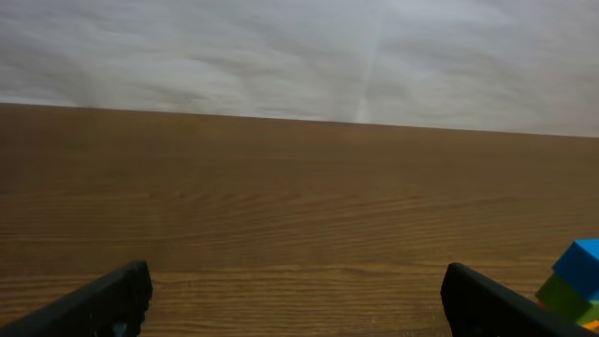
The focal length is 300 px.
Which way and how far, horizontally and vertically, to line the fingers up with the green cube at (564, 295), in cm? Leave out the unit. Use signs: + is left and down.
-19.2, 10.2
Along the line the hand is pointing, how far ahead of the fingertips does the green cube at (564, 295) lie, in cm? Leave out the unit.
8.8
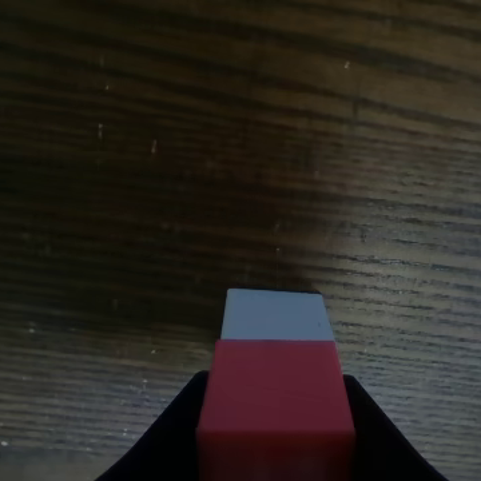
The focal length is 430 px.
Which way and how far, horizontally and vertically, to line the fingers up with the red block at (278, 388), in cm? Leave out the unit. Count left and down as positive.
-0.2, -1.5
